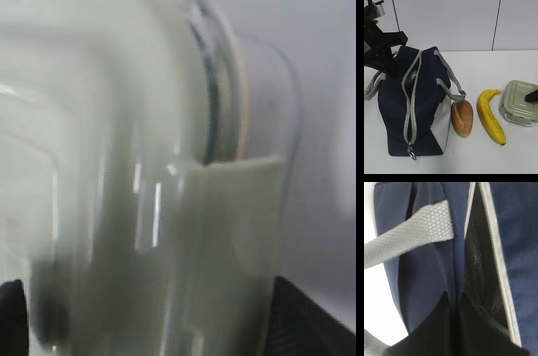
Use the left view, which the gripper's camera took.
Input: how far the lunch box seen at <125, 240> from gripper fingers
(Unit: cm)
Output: ~4.0 cm
